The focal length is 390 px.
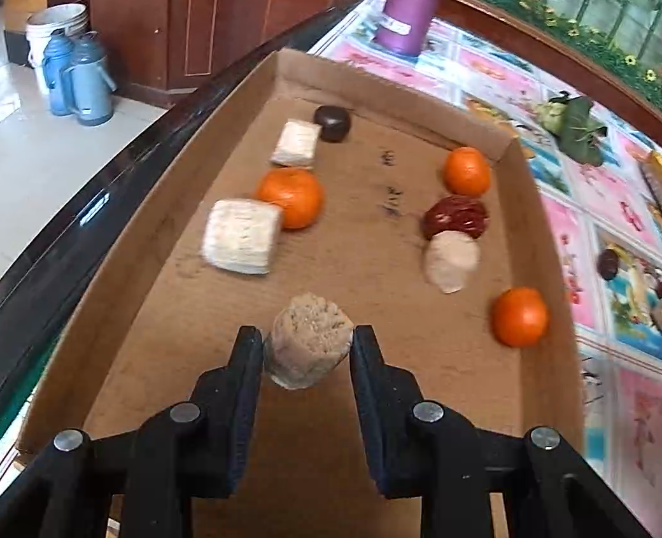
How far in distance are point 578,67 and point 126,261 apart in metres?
1.438

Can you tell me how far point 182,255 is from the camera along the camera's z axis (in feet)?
0.590

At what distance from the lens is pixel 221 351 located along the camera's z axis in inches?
6.23

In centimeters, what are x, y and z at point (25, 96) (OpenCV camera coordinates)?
(-143.5, -78.2, 128.5)

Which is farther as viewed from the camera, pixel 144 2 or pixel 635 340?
pixel 144 2

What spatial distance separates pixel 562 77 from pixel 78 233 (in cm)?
143.5

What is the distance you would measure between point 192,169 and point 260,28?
4.432ft

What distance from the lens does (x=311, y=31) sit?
14.95 inches

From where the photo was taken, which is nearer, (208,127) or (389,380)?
(389,380)

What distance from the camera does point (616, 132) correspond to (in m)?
0.482

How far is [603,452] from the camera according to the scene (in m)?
0.172

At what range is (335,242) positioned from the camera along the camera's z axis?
0.208 metres

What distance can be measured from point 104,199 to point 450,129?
25.3 cm

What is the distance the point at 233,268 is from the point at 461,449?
126 mm

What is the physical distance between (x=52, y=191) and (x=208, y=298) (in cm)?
127.2

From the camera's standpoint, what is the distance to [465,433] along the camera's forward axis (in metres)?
0.075

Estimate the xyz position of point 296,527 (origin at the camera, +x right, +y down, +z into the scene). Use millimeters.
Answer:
(-11, 98, 124)

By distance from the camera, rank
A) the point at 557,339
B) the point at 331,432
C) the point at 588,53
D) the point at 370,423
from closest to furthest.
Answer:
the point at 370,423 < the point at 331,432 < the point at 557,339 < the point at 588,53

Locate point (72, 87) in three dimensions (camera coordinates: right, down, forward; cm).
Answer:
(-98.1, -67.4, 113.2)

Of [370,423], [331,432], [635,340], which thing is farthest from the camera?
[635,340]

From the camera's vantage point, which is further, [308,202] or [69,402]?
[308,202]

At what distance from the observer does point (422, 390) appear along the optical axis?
0.170 metres

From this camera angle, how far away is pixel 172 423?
0.246 ft
